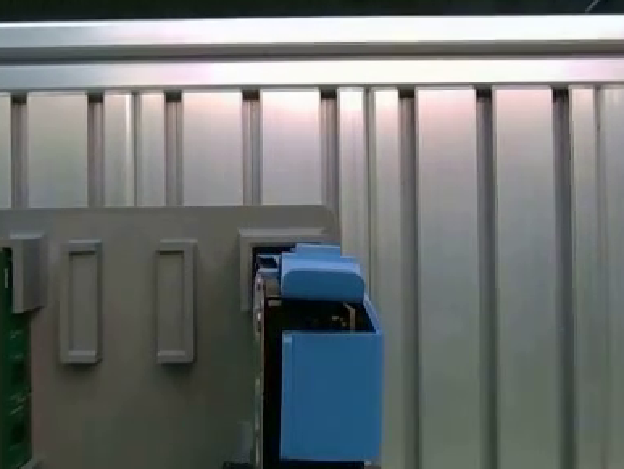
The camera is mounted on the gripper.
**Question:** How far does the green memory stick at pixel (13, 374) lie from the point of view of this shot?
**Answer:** The green memory stick at pixel (13, 374) has a depth from the camera of 11 inches.

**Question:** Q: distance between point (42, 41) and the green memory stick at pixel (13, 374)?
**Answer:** The direct distance between point (42, 41) and the green memory stick at pixel (13, 374) works out to 7 inches.

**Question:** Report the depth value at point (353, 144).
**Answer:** The distance between the lens and point (353, 144) is 13 inches.

